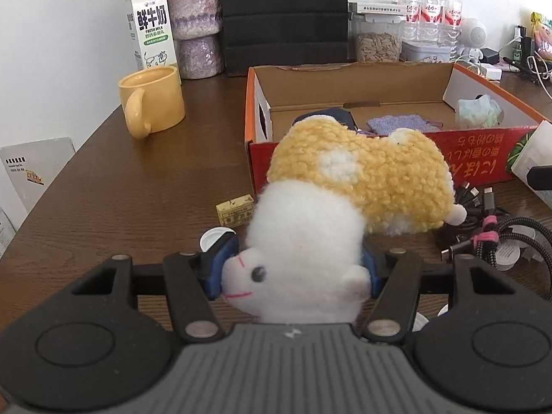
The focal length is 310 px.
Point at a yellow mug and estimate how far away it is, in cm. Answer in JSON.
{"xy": [150, 94], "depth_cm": 39.1}
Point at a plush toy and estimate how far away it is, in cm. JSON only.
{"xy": [396, 177], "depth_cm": 13.8}
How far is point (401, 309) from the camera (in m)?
0.067
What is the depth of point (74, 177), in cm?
33.3
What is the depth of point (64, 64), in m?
0.672
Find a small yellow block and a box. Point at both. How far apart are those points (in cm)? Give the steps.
Small yellow block: pixel (234, 213), depth ~ 25.2 cm
Box: pixel (371, 90), depth ~ 45.8 cm
Gap in the image plane ~ 22.5 cm
Depth gap = 45.8 - 25.2 = 20.6 cm
Distance = sqrt(gap in the image plane**2 + depth gap**2) = sqrt(22.5**2 + 20.6**2) = 30.5 cm
